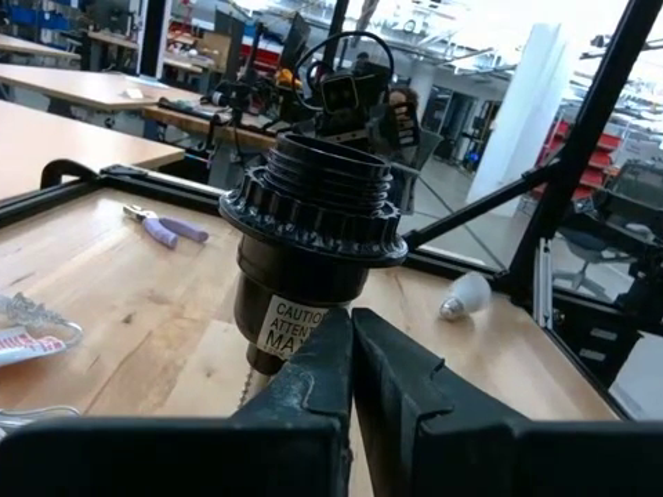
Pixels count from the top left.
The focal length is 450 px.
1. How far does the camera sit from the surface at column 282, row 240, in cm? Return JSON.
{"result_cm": 15.1}
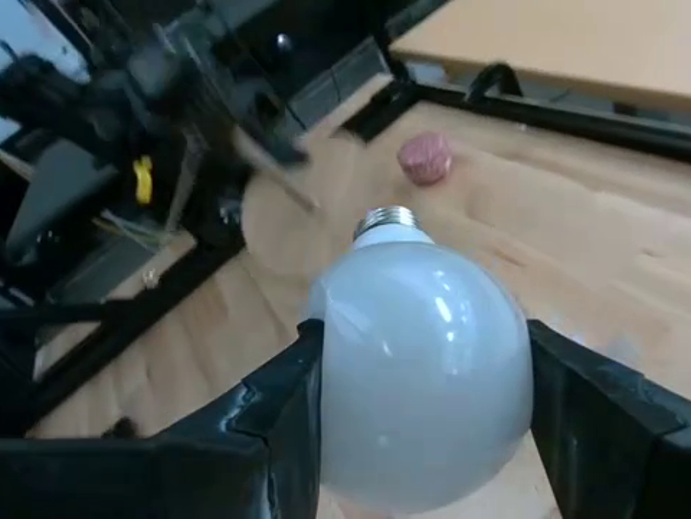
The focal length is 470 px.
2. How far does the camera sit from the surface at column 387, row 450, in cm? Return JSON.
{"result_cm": 9.0}
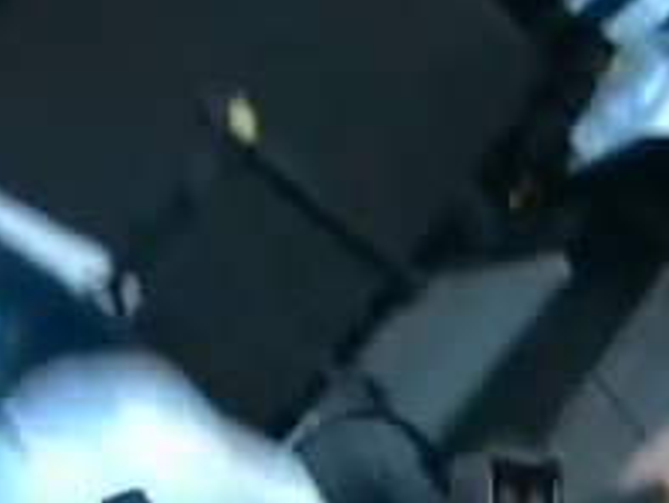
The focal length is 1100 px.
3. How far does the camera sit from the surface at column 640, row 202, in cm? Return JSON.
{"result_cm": 324.2}
